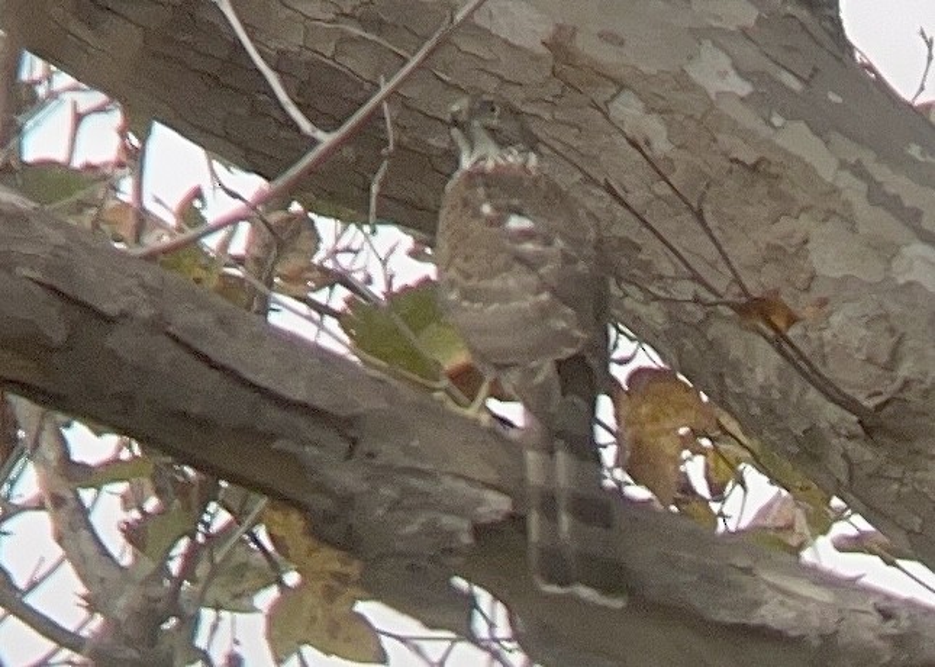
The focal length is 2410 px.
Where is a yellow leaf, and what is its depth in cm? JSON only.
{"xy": [660, 427], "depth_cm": 191.8}
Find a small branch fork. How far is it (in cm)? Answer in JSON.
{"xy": [722, 253], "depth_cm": 187.5}
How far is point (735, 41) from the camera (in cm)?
195.1
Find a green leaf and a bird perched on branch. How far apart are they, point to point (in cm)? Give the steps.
Green leaf: pixel (396, 338), depth ≈ 191.5 cm
Bird perched on branch: pixel (531, 328), depth ≈ 181.2 cm
Difference in the image plane ≈ 10.5 cm
Depth difference = 191.5 − 181.2 = 10.3 cm
Total distance = √(difference in the image plane² + depth difference²) = √(10.5² + 10.3²) = 14.7 cm
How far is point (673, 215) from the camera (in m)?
1.96
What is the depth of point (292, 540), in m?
1.83
